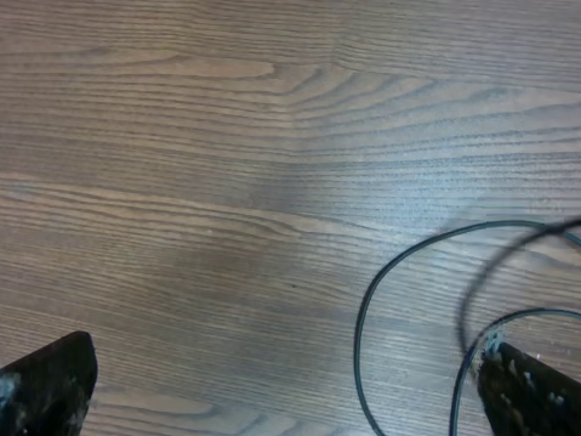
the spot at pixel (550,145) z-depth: 11.9 inches.
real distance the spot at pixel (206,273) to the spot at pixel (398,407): 7.3 inches.
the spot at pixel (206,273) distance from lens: 12.8 inches.
